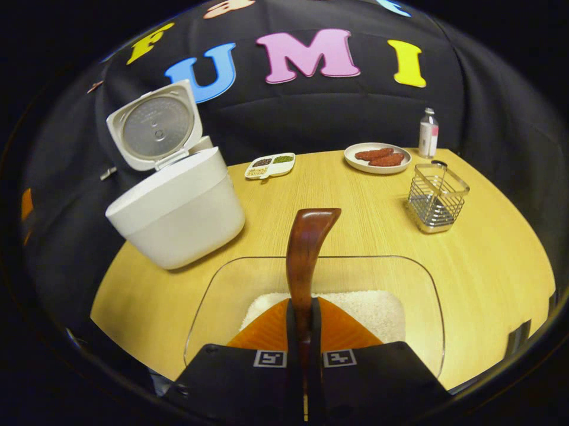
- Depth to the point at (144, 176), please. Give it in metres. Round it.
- approximately 0.71 metres
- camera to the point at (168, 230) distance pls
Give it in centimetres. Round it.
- approximately 26 centimetres
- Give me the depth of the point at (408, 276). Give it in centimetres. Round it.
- approximately 21 centimetres
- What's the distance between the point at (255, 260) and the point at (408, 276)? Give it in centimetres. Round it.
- approximately 24 centimetres
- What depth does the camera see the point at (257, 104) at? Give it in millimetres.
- approximately 613 millimetres
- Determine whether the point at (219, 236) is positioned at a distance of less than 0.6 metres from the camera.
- yes
